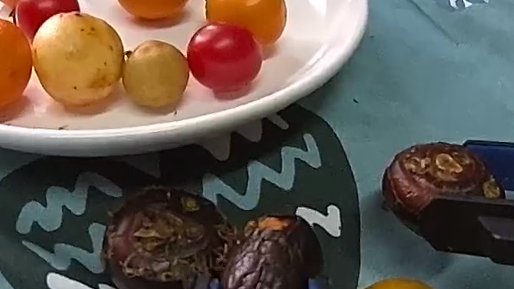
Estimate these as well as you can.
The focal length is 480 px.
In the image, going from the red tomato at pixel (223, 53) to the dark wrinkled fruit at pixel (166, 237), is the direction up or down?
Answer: Down.
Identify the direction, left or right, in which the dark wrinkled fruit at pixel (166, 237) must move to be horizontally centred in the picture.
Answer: Right.
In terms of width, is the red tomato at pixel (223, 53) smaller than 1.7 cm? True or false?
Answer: False.
